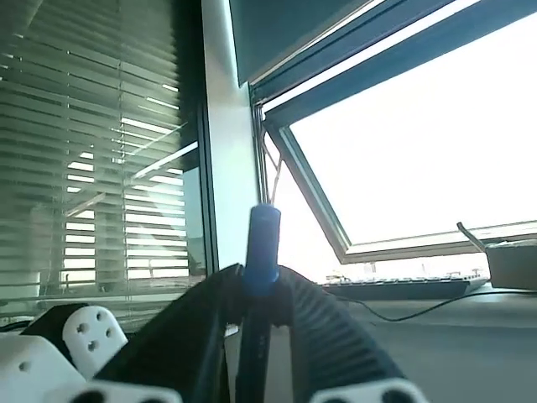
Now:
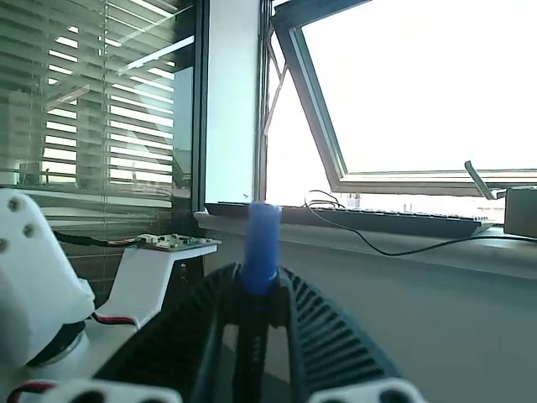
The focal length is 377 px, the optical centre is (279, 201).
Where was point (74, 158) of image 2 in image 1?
[93, 265]
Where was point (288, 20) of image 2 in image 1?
[277, 122]
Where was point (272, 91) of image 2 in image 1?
[271, 181]
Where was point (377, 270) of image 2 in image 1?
[387, 338]
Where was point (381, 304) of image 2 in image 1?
hidden
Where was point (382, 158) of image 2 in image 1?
[381, 227]
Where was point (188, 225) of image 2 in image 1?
hidden
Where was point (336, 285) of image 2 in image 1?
hidden
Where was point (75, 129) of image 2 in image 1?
[93, 239]
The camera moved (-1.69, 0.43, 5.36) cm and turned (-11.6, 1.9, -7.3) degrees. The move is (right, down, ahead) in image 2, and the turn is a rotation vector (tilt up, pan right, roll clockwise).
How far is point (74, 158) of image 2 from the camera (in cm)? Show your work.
In image 1: (93, 265)
Lens distortion: small
Corrected for the turn = (93, 265) rotated by (11.6, -1.9, 7.3) degrees = (77, 164)
Shift in y = 164 − 158 = 6 px, too small to triangulate
Depth by eye ≈ 63.3 cm
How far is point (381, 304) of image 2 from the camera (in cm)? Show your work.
In image 1: hidden, so can't triangulate
Depth by eye ≈ 48.8 cm
